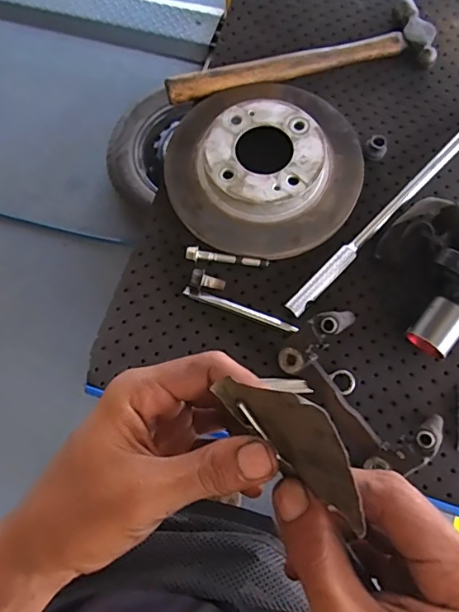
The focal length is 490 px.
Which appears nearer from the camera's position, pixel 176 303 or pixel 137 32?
pixel 176 303

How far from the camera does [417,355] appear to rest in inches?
19.78

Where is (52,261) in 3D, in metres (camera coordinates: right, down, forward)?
(-0.608, -0.152, 1.667)

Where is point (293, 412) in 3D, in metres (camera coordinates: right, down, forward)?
(0.025, 0.043, 0.193)

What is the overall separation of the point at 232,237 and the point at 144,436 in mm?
338

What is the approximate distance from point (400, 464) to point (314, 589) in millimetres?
272

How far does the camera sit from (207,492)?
219 millimetres

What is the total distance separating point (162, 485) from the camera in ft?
0.720

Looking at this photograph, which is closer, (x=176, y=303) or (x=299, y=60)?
(x=176, y=303)

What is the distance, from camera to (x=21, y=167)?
188.3 cm

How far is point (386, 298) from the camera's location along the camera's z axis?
52.1 cm

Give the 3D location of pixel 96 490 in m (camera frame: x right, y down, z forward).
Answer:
(-0.061, 0.084, 0.221)

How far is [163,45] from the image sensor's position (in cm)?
203.7

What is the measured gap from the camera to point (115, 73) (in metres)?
1.719

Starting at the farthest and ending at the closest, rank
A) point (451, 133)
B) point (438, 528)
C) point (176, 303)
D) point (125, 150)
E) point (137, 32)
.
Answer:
point (137, 32), point (125, 150), point (451, 133), point (176, 303), point (438, 528)

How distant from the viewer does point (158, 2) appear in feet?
6.657

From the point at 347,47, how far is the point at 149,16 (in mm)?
1687

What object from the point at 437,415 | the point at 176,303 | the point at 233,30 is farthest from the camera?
the point at 233,30

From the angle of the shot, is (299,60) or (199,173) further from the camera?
(299,60)

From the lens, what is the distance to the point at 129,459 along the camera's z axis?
228mm

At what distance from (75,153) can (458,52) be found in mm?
1428

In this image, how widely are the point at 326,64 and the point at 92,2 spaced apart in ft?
6.111

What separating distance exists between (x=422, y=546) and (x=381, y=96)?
22.07 inches
